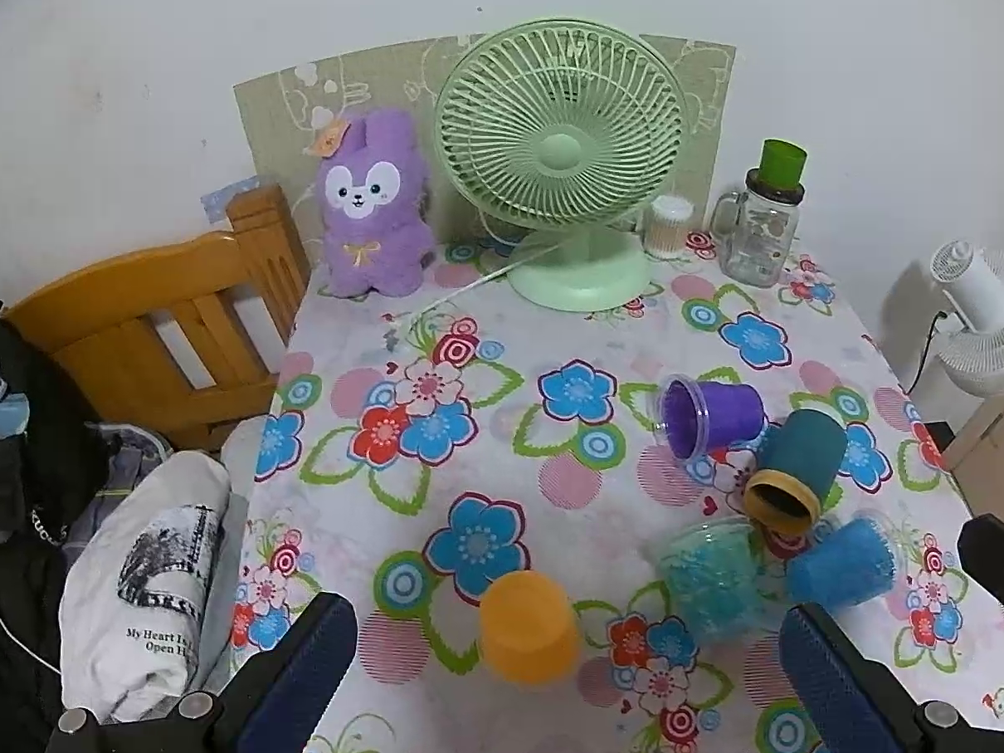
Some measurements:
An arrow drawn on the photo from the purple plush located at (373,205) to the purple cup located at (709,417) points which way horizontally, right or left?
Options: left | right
right
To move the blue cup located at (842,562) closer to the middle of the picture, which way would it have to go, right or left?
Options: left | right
left
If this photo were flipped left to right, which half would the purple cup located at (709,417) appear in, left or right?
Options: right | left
left
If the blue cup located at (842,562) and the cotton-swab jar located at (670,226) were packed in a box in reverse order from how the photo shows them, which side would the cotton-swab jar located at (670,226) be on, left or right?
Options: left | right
right
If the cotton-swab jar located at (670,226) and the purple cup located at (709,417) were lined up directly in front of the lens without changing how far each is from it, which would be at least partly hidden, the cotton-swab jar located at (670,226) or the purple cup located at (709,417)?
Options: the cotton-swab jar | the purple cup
the cotton-swab jar
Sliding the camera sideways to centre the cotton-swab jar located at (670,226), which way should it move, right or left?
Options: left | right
right
